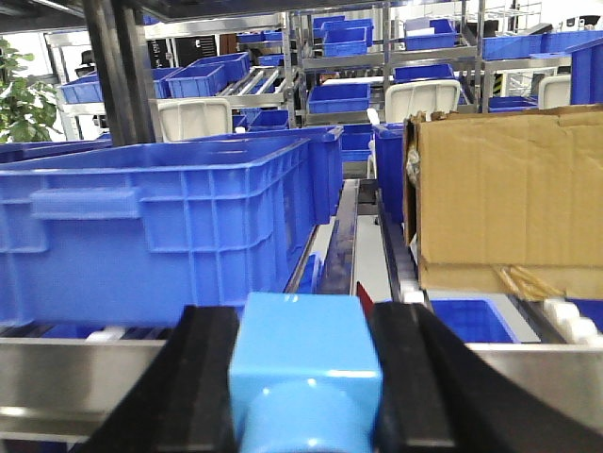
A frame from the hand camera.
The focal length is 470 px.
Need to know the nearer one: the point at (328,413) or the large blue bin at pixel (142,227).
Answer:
The point at (328,413).
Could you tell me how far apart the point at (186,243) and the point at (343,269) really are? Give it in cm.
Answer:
24.2 cm.
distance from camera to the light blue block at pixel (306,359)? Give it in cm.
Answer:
9.1 cm.
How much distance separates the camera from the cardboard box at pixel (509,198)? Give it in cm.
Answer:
49.0 cm.
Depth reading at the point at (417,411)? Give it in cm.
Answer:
7.5 cm.
